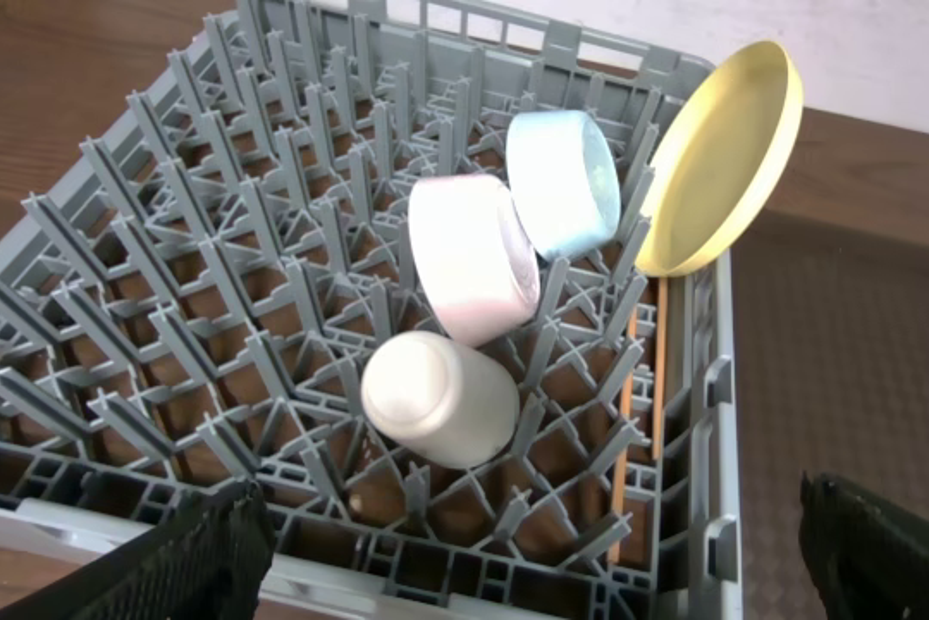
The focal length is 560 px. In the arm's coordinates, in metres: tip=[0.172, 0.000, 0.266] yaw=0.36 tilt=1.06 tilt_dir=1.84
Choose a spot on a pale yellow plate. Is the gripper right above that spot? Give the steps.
Pale yellow plate: pixel (723, 152)
Going straight down, the gripper lands: below the image
Offset right in the image: about 0.181 m
Offset up in the image: about 0.320 m
Image right, in the arm's axes = (cos(yaw), sin(yaw)) = (cos(0.36), sin(0.36)) = (0.936, 0.352)
Image up, in the arm's axes = (-sin(yaw), cos(yaw)) = (-0.352, 0.936)
Move = offset right * image right + offset up * image up = 0.181 * (0.936, 0.352) + 0.320 * (-0.352, 0.936) = (0.057, 0.363) m
Target = tip + move = (0.172, 0.000) + (0.057, 0.363) = (0.229, 0.363) m
Distance to move = sqrt(0.057^2 + 0.363^2) = 0.367 m
Lined up (within 0.02 m)? 0.367 >= 0.02, so no
